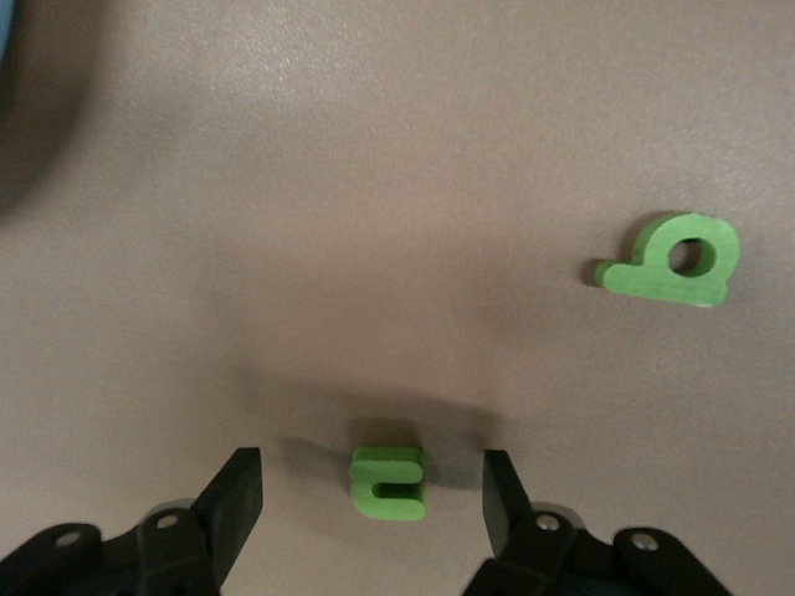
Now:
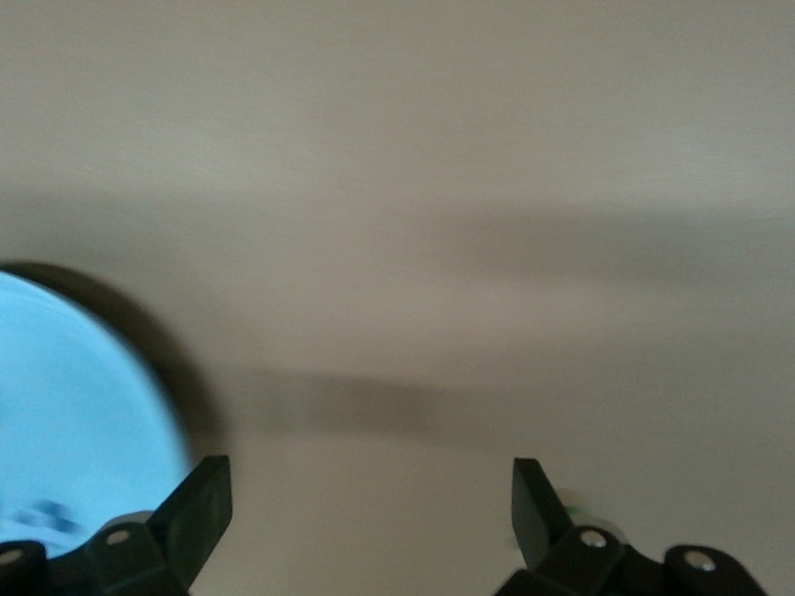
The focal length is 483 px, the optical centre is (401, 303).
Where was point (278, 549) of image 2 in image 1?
[168, 190]
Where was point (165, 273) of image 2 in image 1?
out of view
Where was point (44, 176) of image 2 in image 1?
out of view
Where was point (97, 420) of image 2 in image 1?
out of view
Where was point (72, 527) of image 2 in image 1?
out of view
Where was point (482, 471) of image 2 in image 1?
[567, 103]
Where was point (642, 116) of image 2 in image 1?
out of view
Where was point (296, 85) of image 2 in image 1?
out of view
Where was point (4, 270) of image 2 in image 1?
out of view
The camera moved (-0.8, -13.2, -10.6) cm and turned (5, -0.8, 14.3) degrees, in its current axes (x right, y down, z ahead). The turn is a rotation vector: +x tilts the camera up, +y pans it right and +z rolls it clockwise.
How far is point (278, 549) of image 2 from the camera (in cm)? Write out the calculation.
Match in image 1: (168, 190)
Lens distortion: small
Corrected for the turn = (168, 190) rotated by (-5, 0.8, -14.3) degrees = (164, 293)
Shift in y = 293 - 549 = -256 px
Pixels from centre = 293 - 303 = -10 px
Depth = (focal length * move down - pixels from centre * move ahead) / shift = (483 * (-13.2) - (-10) * (-10.6)) / (-256) = (-6375.6 - 106) / (-256) = -6481.6 / (-256) = 25.3 cm
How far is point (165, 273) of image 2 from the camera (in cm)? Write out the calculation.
Match in image 1: out of view, so can't triangulate
Estimated depth: about 22.4 cm
